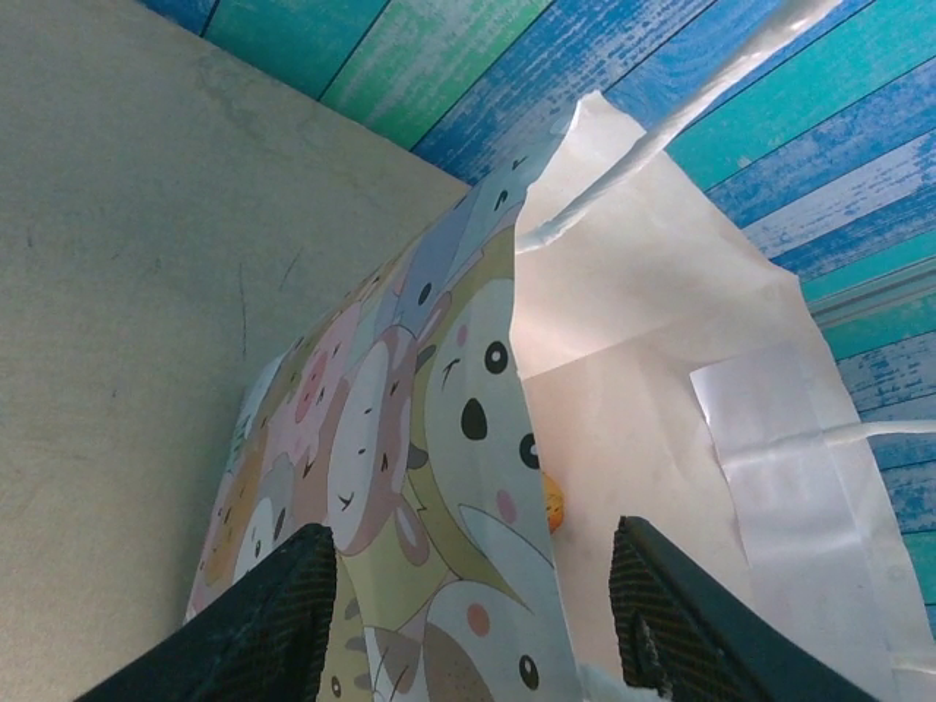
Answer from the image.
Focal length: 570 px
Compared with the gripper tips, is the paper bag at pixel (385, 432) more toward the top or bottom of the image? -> top
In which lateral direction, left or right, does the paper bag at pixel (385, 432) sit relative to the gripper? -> left
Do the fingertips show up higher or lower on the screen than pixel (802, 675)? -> higher
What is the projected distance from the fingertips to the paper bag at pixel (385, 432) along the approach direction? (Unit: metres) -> 0.032
